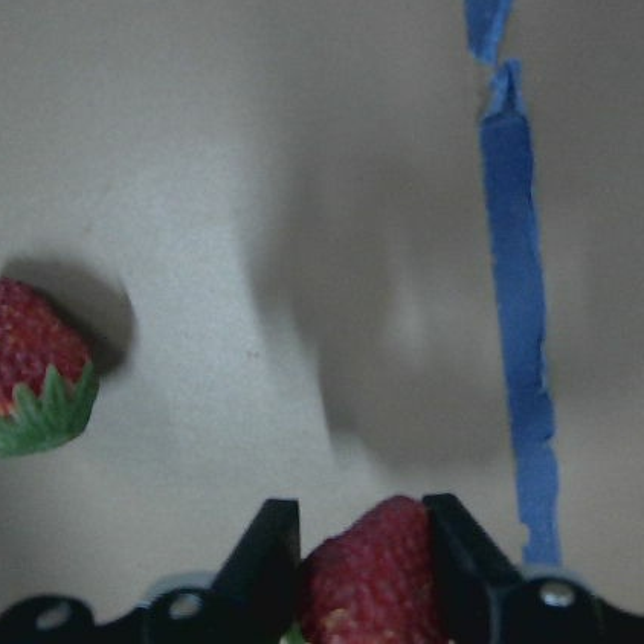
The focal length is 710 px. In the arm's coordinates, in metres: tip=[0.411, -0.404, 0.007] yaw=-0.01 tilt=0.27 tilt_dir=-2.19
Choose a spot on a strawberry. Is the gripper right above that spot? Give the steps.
Strawberry: at (19, 383)
Where the gripper would land: (364, 494)
Gap right in the picture ~ -0.068 m
Gap up in the picture ~ 0.041 m
Picture right, in the arm's axes = (cos(yaw), sin(yaw)) = (cos(-0.01), sin(-0.01)) = (1.000, -0.010)
Picture up, in the arm's axes = (-sin(yaw), cos(yaw)) = (0.010, 1.000)
Move = gap right * picture right + gap up * picture up = -0.068 * (1.000, -0.010) + 0.041 * (0.010, 1.000) = (-0.068, 0.042) m
New position = tip + move = (0.411, -0.404) + (-0.068, 0.042) = (0.343, -0.362) m
Length of the move = sqrt((-0.068)**2 + 0.042**2) = 0.080 m
Lined up (within 0.02 m)? 0.080 >= 0.02, so no
